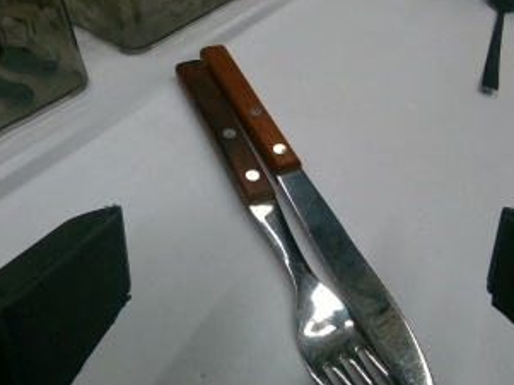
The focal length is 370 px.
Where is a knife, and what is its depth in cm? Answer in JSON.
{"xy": [366, 296], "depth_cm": 13.0}
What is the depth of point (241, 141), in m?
0.166
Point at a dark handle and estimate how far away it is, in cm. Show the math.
Pixel: (227, 139)
Endpoints: (210, 139), (238, 125)
Size in the image = √((238 - 210)² + (139 - 125)²) = 31 px
True size ≈ 1.4 cm
Distance = focal length · true size / size in the image = 370 · 1.4 / 31 = 16.7 cm
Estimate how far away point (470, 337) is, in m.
0.130
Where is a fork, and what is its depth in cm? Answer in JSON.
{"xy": [349, 372], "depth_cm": 11.7}
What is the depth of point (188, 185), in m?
0.159
